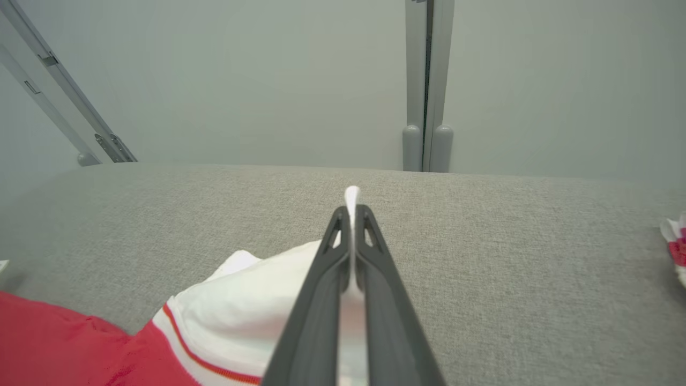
Hey, which is nearer the camera, pixel <526, 29> or pixel <195, 48>? Return JSON. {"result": "pixel <526, 29>"}
Distance of pixel <319, 180> from the lens? I need it in inches. Return JSON. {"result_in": 11.3}
Range to pixel <281, 101>? I need it in inches. Return JSON. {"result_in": 24.6}
How far does the camera sit from pixel <583, 291>? I need it in inches. Return JSON. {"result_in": 6.1}
Please report the distance between the lens and pixel <509, 193>. I need it in inches. Return JSON. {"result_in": 9.2}
Report the depth value at pixel <129, 223>. I need it in inches. Return JSON. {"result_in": 10.5}
What's the as-the-crow-flies distance from pixel <583, 291> to pixel <129, 223>? I need it in inches. Return JSON. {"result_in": 15.0}
How far are pixel <281, 101> and pixel <319, 180> from each other? I need it in inches. Return JSON. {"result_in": 16.2}
